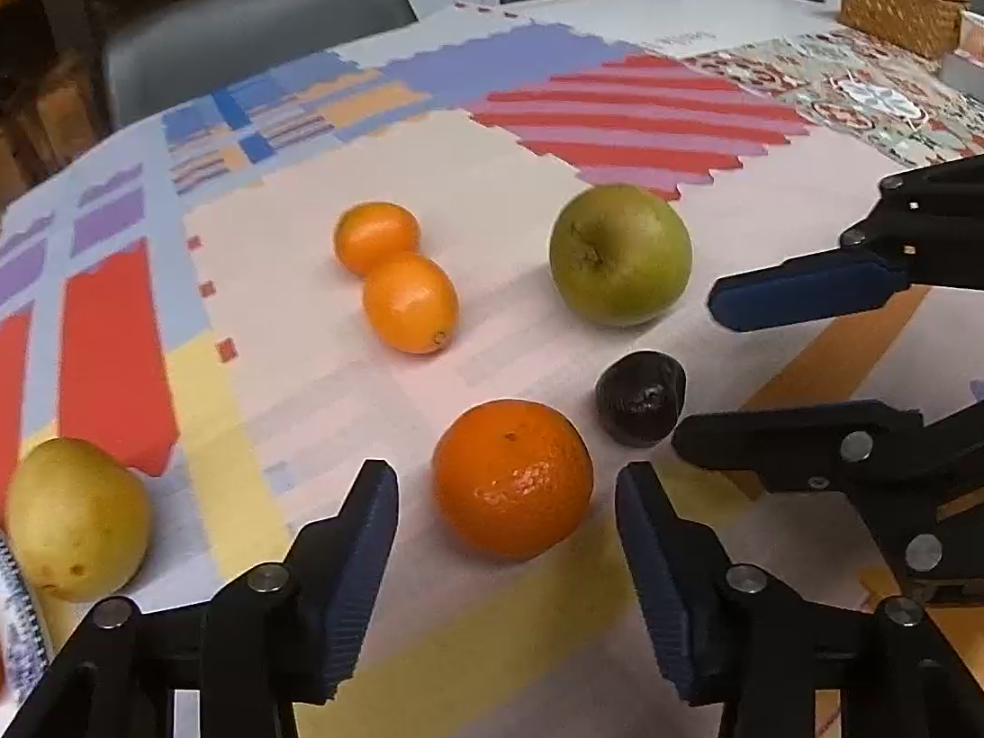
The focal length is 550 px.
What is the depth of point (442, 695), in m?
0.111
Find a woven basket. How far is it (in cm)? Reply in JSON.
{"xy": [909, 12], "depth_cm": 48.1}
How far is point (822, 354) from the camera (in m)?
0.177
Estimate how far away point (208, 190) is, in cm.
30.1
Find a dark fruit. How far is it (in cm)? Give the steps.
Pixel: (639, 394)
Opposite edges: (640, 351), (640, 447)
Apparent size = 447 − 351 = 96 px
Actual size ≈ 2.7 cm
Depth = focal length × actual size ÷ apparent size = 550 × 2.7 ÷ 96 = 15.5 cm
